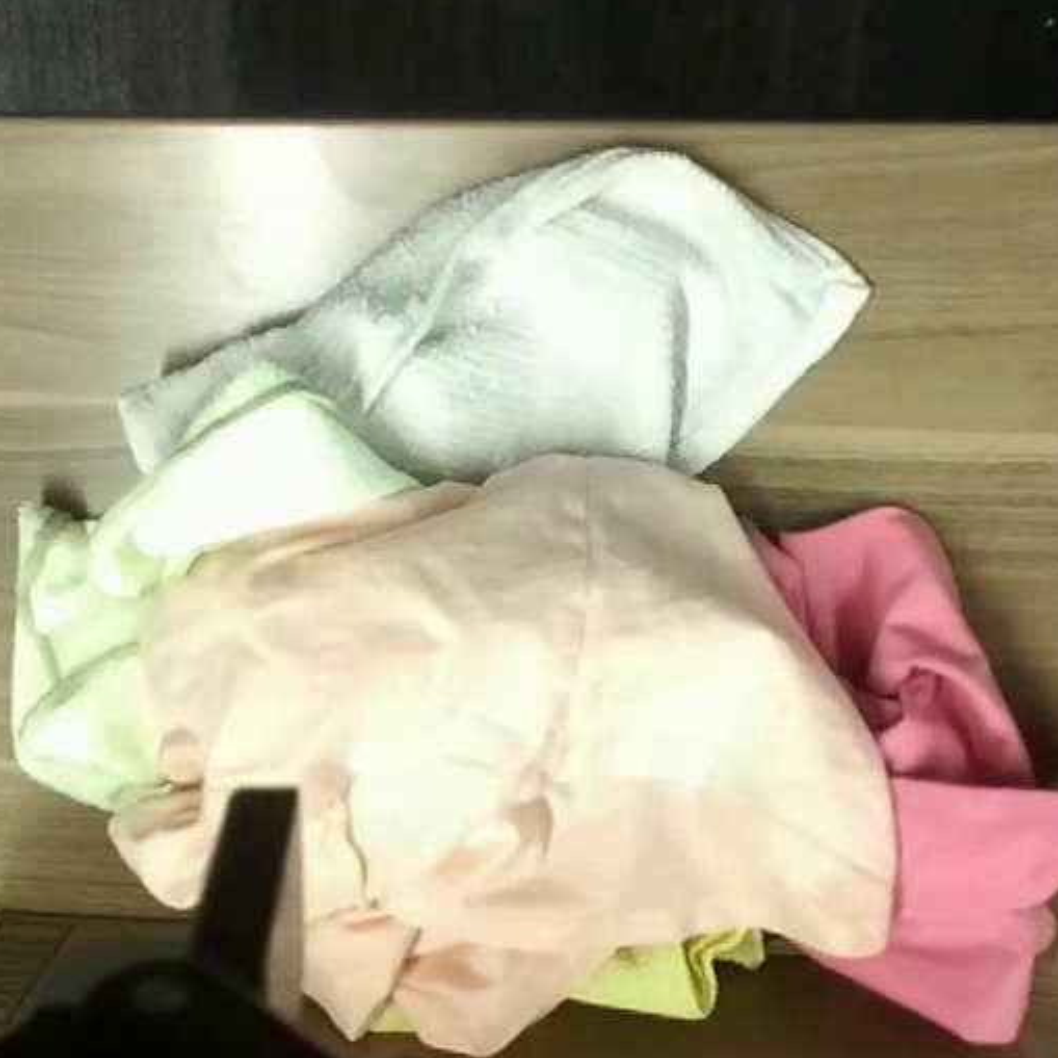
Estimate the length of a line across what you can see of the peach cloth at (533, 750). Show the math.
Physical size ≈ 27.0 cm
Edges: (125, 857), (829, 673)
Size in pixels = sqrt((829 - 125)^2 + (857 - 673)^2) = 728 px
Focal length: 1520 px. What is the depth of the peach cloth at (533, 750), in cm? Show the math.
Distance = focal length * physical size / size in pixels = 1520 * 27.0 / 728 = 56.4 cm
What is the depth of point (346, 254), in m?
0.581
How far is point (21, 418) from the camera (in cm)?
63.3
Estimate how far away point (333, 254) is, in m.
0.582
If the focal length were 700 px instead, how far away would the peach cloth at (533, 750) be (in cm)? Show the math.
Distance = focal length * physical size / size in pixels = 700 * 27.0 / 728 = 26.0 cm
